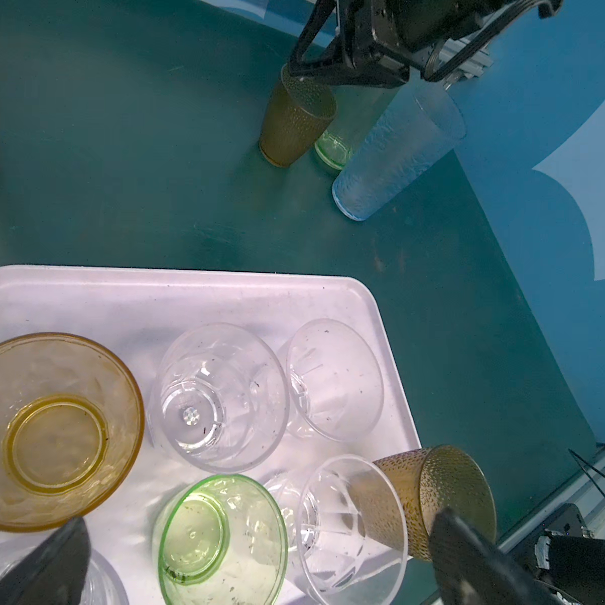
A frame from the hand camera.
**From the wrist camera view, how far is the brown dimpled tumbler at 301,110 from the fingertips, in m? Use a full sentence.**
The brown dimpled tumbler at 301,110 sits 0.37 meters from the gripper's fingertips.

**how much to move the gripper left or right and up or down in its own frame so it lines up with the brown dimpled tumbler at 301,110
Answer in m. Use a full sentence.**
The sideways and vertical offset from the gripper's axis to the brown dimpled tumbler at 301,110 is 0.05 meters right and 0.12 meters up.

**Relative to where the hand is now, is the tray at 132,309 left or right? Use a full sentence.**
To reach the tray at 132,309, the hand has to go left.

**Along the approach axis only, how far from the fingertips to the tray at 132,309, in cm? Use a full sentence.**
Along where the gripper points, the separation between its tips and the tray at 132,309 is 19 centimeters.

